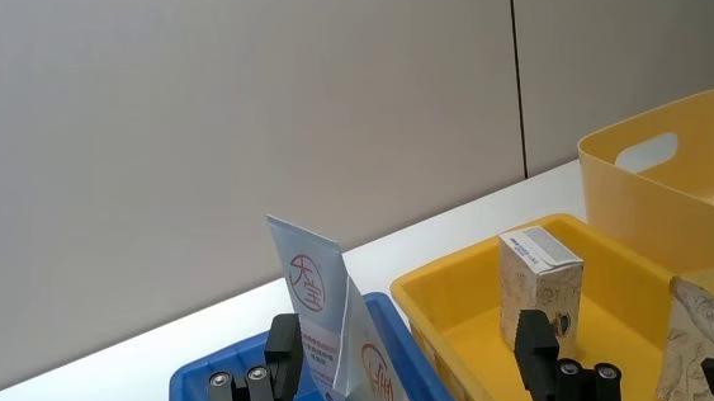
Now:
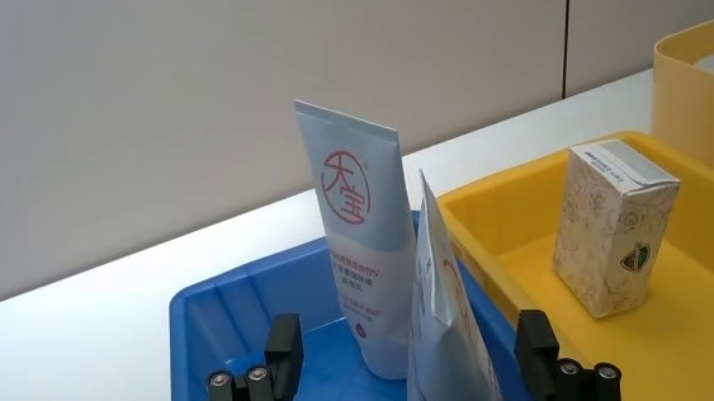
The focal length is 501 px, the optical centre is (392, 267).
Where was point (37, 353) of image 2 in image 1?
out of view
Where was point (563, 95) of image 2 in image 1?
[525, 175]
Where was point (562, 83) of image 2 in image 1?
[523, 164]
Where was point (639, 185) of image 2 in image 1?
[549, 266]
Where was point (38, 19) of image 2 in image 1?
[69, 147]
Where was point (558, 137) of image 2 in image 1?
[516, 215]
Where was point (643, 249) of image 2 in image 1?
[564, 317]
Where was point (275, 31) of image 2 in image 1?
[263, 141]
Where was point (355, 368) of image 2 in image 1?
out of view
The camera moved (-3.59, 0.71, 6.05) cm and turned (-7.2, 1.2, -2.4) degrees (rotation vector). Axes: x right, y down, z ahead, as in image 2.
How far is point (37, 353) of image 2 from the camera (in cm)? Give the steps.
Match in image 1: out of view, so can't triangulate
Estimated depth ≈ 40.1 cm
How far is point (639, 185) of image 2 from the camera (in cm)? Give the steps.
Match in image 1: (549, 266)
Lens distortion: small
Corrected for the turn = (549, 266) rotated by (7.2, -1.2, 2.4) degrees = (540, 209)
Shift in x = 540 − 639 = -99 px
Pixels from centre = 540 − 392 = 148 px
Depth = (focal length × move right − pixels from centre × move ahead) ÷ shift = (501 × (-3.59) − 148 × 6.05) ÷ (-99) = (-1798.59 − 895.4) ÷ (-99) = -2693.99 ÷ (-99) = 27.2 cm
